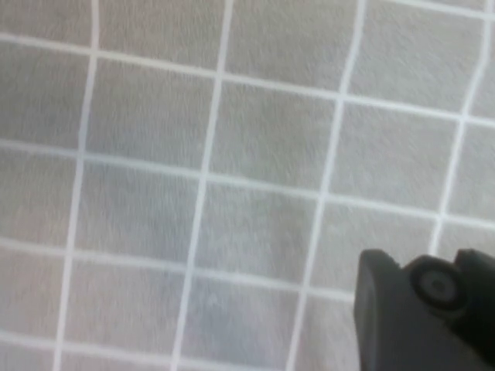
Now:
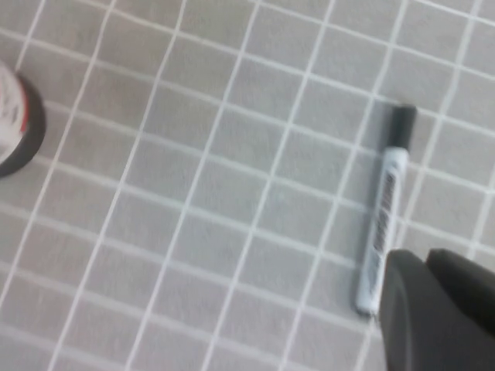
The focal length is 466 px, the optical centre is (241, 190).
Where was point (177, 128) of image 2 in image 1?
[24, 217]
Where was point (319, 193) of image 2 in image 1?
[278, 283]
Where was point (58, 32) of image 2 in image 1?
out of view
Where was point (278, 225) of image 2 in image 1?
[221, 341]
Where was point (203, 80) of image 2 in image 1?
[46, 128]
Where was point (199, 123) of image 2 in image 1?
[59, 202]
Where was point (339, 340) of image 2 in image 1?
out of view
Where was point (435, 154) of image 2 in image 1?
[464, 194]
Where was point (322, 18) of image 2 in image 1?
out of view
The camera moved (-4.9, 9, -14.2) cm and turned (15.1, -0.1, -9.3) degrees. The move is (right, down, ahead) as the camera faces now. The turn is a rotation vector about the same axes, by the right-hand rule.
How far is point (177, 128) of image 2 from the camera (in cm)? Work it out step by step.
Same point in image 1: (24, 217)
Lens distortion: small
Without the rotation = (24, 217) rotated by (-15.1, 0.1, 9.3) degrees = (4, 307)
Parallax in y = 307 − 128 = 179 px
Pixels from centre = 307 − 190 = 117 px
Depth = (focal length × move down − pixels from centre × move ahead) ÷ parallax = (466 × 9 − 117 × (-14.2)) ÷ 179 = (4194 − (-1661.4)) ÷ 179 = 5855.4 ÷ 179 = 32.7 cm
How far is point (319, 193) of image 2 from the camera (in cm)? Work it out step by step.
Same point in image 1: (278, 283)
Lens distortion: small
Without the rotation = (278, 283) rotated by (-15.1, 0.1, 9.3) degrees = (255, 426)
Parallax in y = 426 − 193 = 233 px
Pixels from centre = 426 − 190 = 236 px
Depth = (focal length × move down − pixels from centre × move ahead) ÷ parallax = (466 × 9 − 236 × (-14.2)) ÷ 233 = (4194 − (-3351.2)) ÷ 233 = 7545.2 ÷ 233 = 32.4 cm
